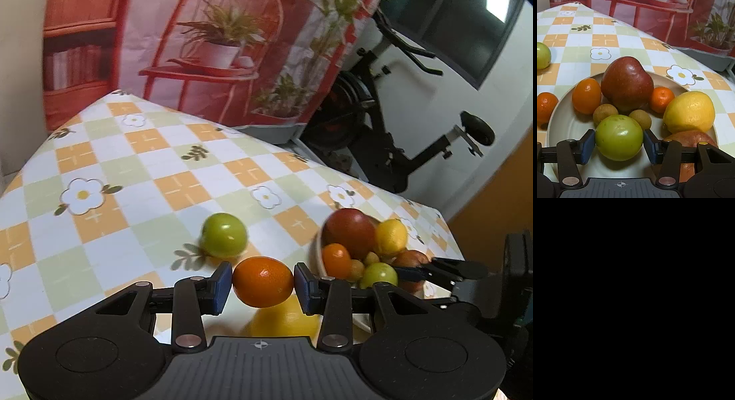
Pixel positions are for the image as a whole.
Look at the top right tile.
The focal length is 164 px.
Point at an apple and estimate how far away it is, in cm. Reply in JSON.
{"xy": [626, 81], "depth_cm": 17.6}
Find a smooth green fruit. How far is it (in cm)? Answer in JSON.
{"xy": [619, 137], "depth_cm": 12.8}
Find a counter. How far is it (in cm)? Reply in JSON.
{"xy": [626, 37], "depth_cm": 35.3}
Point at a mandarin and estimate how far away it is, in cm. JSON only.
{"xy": [544, 107], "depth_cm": 17.3}
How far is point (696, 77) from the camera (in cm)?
28.4
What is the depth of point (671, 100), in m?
0.200
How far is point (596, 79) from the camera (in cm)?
22.0
